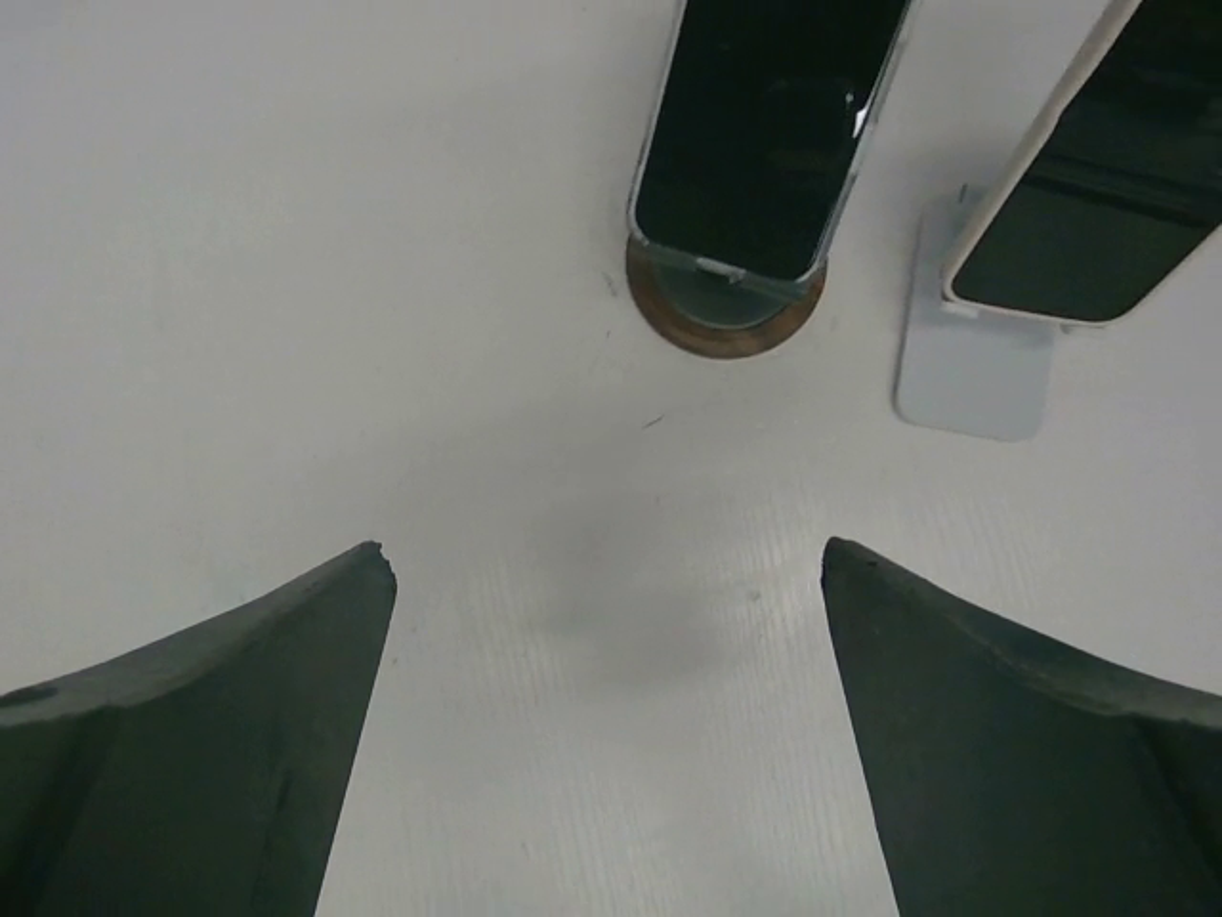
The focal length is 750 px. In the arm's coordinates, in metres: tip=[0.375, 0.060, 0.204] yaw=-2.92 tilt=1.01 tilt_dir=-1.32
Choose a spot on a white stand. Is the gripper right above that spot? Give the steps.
White stand: pixel (974, 363)
Spot straight below the gripper: (628, 560)
Offset right in the picture ≈ 0.158 m
Offset up in the picture ≈ 0.088 m
Picture right, in the arm's axes = (cos(yaw), sin(yaw)) = (cos(-2.92), sin(-2.92)) = (-0.976, -0.220)
Picture up, in the arm's axes = (-sin(yaw), cos(yaw)) = (0.220, -0.976)
Move = offset right × picture right + offset up × picture up = 0.158 × (-0.976, -0.220) + 0.088 × (0.220, -0.976) = (-0.135, -0.121) m
Target = tip + move = (0.375, 0.060) + (-0.135, -0.121) = (0.240, -0.061) m
Length of the move = √((-0.135)² + (-0.121)²) = 0.181 m
Lined up (within 0.02 m)? 0.181 ≥ 0.02, so no
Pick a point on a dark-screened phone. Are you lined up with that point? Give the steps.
Dark-screened phone: pixel (764, 125)
Spot straight below the gripper: (628, 560)
Offset right in the picture ≈ 0.049 m
Offset up in the picture ≈ 0.147 m
Picture right, in the arm's axes = (cos(yaw), sin(yaw)) = (cos(-2.92), sin(-2.92)) = (-0.976, -0.220)
Picture up, in the arm's axes = (-sin(yaw), cos(yaw)) = (0.220, -0.976)
Move = offset right × picture right + offset up × picture up = 0.049 × (-0.976, -0.220) + 0.147 × (0.220, -0.976) = (-0.015, -0.154) m
Target = tip + move = (0.375, 0.060) + (-0.015, -0.154) = (0.360, -0.094) m
Length of the move = √((-0.015)² + (-0.154)²) = 0.155 m
Lined up (within 0.02 m)? 0.155 ≥ 0.02, so no
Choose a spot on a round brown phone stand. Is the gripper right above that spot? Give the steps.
Round brown phone stand: pixel (728, 316)
Spot straight below the gripper: (628, 560)
Offset right in the picture ≈ 0.046 m
Offset up in the picture ≈ 0.110 m
Picture right, in the arm's axes = (cos(yaw), sin(yaw)) = (cos(-2.92), sin(-2.92)) = (-0.976, -0.220)
Picture up, in the arm's axes = (-sin(yaw), cos(yaw)) = (0.220, -0.976)
Move = offset right × picture right + offset up × picture up = 0.046 × (-0.976, -0.220) + 0.110 × (0.220, -0.976) = (-0.021, -0.117) m
Target = tip + move = (0.375, 0.060) + (-0.021, -0.117) = (0.354, -0.057) m
Length of the move = √((-0.021)² + (-0.117)²) = 0.119 m
Lined up (within 0.02 m)? 0.119 ≥ 0.02, so no
